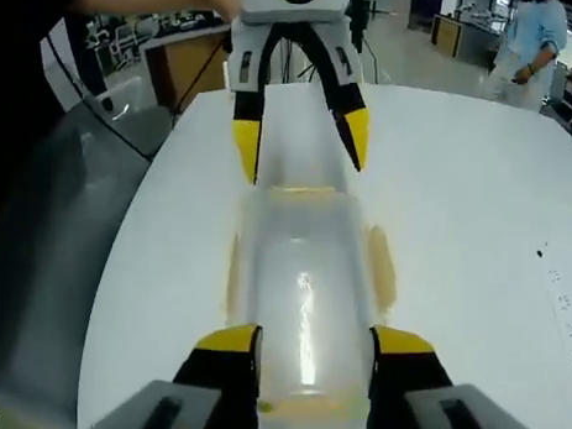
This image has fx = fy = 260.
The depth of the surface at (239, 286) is 10 inches.
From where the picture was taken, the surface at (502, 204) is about 12 inches away.
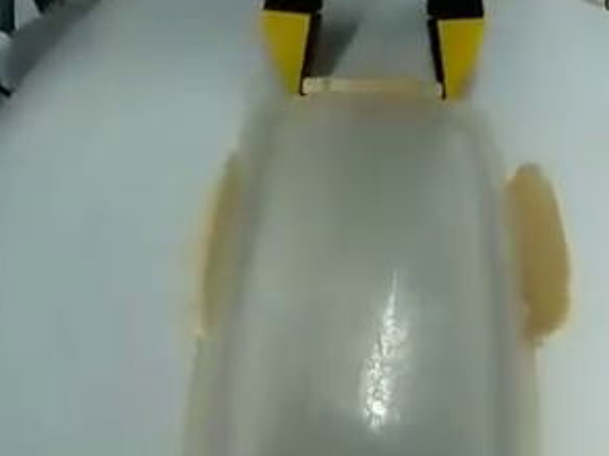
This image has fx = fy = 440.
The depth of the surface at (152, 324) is 6 inches.
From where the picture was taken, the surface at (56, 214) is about 8 inches away.
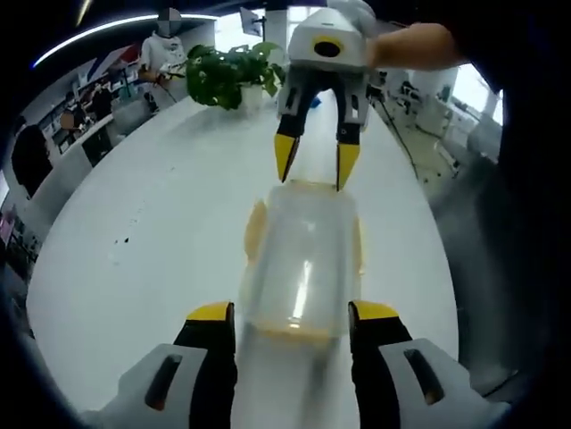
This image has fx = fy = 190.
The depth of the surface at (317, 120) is 23 inches.
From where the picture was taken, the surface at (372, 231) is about 11 inches away.
